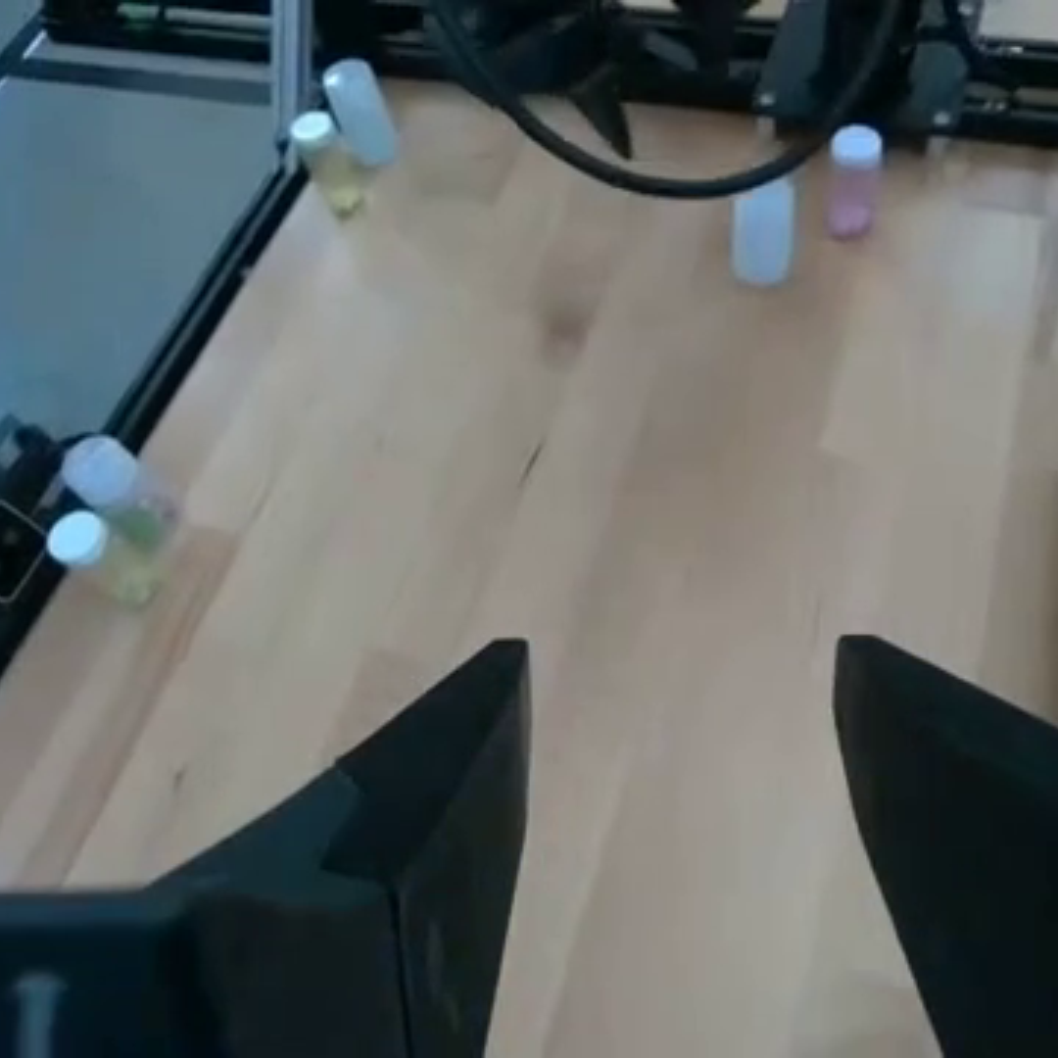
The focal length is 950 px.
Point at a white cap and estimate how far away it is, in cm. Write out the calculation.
Location: (98, 465)
Endpoints: (72, 450), (129, 492)
Span in pixels = sqrt((129 - 72)**2 + (492 - 450)**2) = 71 px
Actual span ~ 3.6 cm
Distance = focal length * actual span / span in pixels = 950 * 3.6 / 71 = 48.2 cm
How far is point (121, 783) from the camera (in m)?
0.460
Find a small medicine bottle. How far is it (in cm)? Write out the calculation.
Location: (321, 148)
Endpoints: (302, 115), (355, 210)
Span in pixels = sqrt((355 - 302)**2 + (210 - 115)**2) = 109 px
Actual span ~ 6.8 cm
Distance = focal length * actual span / span in pixels = 950 * 6.8 / 109 = 59.3 cm
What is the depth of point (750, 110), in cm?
63.0
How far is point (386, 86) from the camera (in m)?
0.704
